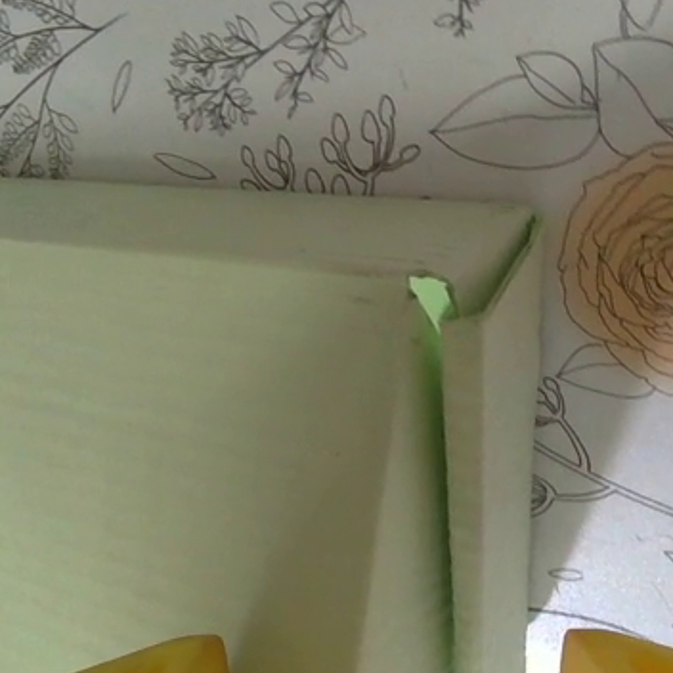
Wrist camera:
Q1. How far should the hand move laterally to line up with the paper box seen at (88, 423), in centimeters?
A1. Looks like 4.2 centimetres left.

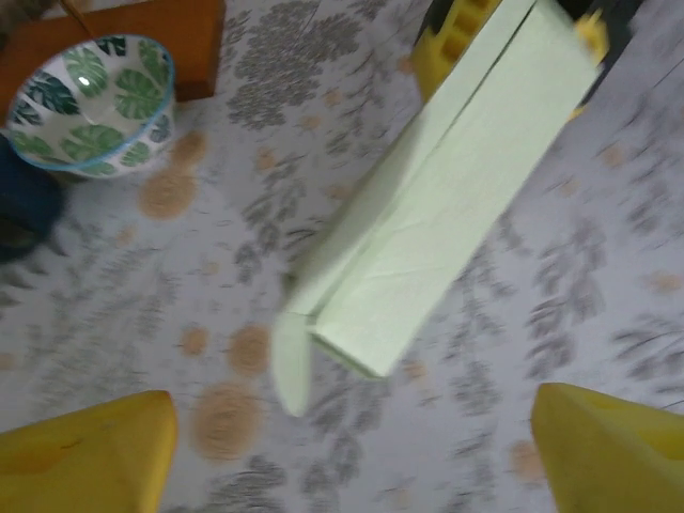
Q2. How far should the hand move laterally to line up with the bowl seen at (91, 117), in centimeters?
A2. Looks like 20.8 centimetres left.

